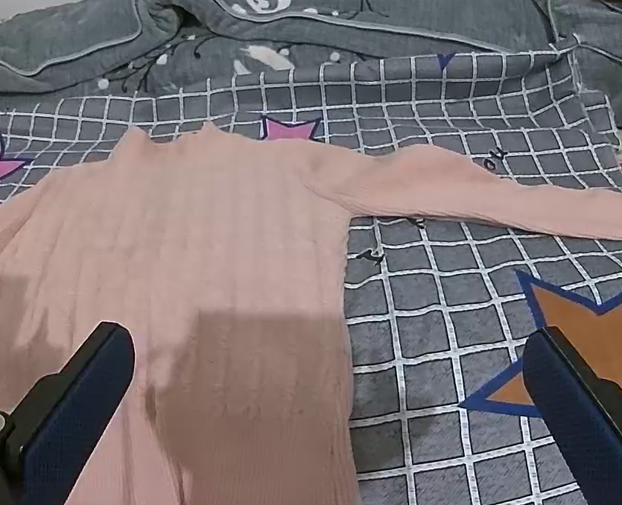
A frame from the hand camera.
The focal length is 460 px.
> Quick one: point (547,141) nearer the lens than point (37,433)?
no
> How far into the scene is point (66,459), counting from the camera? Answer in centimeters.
approximately 7.4 centimetres
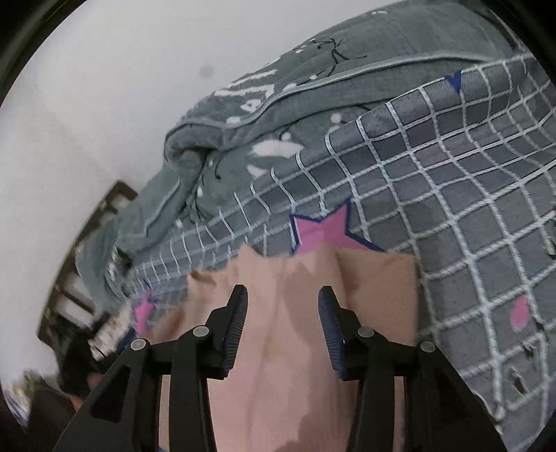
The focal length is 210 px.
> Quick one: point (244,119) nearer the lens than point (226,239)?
yes
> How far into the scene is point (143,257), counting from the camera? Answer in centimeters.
approximately 48.6 centimetres
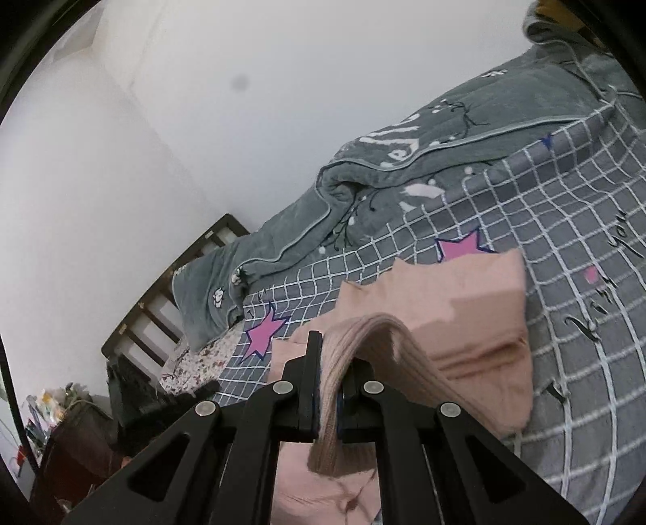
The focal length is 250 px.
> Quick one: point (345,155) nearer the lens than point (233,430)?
no
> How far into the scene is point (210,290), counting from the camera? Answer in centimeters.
approximately 87.4 centimetres
